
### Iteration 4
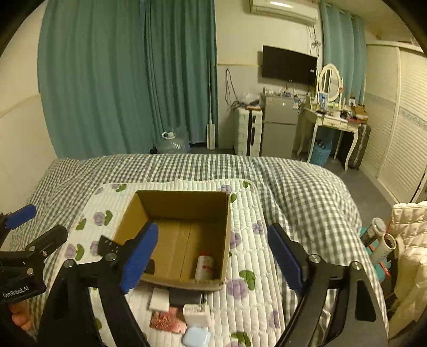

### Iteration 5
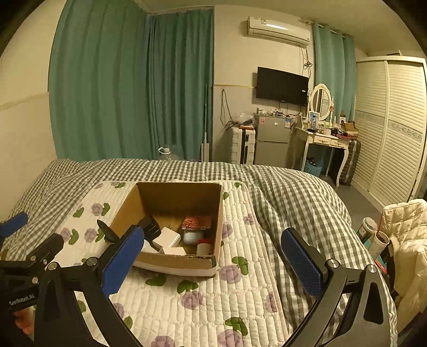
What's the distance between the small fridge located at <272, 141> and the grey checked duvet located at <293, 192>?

Around 5.1 ft

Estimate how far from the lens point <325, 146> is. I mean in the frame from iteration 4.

Around 5.9 ft

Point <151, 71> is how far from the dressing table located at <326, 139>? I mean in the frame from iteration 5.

Around 8.2 ft

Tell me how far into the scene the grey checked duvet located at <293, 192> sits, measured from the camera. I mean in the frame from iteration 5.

Around 1.3 ft

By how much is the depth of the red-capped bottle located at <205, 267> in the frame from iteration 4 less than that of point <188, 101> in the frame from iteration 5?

5.8 ft

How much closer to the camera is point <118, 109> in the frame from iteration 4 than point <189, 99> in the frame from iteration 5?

2.4 ft

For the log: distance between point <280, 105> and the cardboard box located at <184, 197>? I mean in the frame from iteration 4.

Around 5.5 ft

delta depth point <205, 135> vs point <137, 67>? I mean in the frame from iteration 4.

Around 2.5 ft

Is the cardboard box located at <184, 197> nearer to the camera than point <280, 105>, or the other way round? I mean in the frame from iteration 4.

The cardboard box located at <184, 197>

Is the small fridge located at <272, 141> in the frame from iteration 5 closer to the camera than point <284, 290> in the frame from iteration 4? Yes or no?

No

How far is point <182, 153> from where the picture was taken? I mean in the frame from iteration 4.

Around 5.7 ft

